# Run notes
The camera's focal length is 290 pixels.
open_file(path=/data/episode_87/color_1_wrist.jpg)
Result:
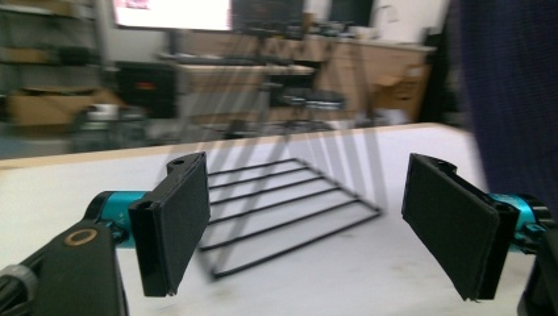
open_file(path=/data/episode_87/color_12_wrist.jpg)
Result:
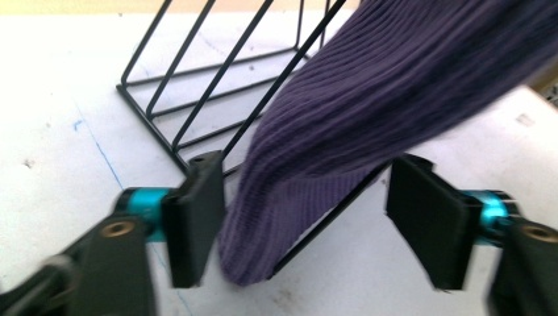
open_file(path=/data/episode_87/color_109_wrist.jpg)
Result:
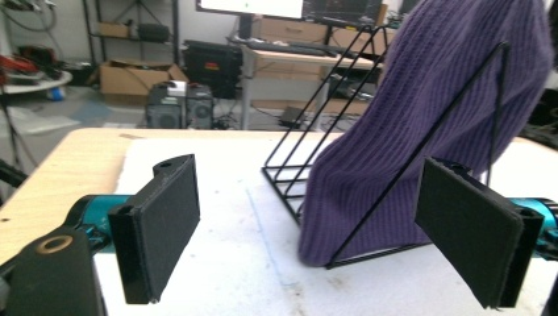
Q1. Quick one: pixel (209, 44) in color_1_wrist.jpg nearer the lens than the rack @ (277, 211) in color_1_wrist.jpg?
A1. nope

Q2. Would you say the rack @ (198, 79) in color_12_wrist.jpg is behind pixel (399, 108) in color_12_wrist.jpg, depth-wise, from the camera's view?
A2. yep

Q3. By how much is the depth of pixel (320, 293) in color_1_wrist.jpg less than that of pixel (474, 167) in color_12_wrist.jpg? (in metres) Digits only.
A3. 0.09

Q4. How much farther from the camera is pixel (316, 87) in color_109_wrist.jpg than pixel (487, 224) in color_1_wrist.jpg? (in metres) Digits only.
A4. 2.04

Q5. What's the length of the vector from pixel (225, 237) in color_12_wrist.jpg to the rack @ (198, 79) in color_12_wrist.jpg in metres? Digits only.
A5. 0.15

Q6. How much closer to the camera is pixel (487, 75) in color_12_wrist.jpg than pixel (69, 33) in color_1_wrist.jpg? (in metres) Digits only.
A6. 2.56

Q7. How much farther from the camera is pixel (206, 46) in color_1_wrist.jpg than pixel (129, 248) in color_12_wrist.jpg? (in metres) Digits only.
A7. 2.41

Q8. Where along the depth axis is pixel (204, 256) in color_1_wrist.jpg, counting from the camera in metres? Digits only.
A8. 0.23

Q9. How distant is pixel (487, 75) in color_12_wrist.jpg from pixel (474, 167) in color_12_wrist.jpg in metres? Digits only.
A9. 0.28

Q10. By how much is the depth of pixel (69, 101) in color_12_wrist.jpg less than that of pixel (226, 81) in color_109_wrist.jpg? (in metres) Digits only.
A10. 2.59

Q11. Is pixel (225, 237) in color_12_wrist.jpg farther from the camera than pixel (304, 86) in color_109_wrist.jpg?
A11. nope

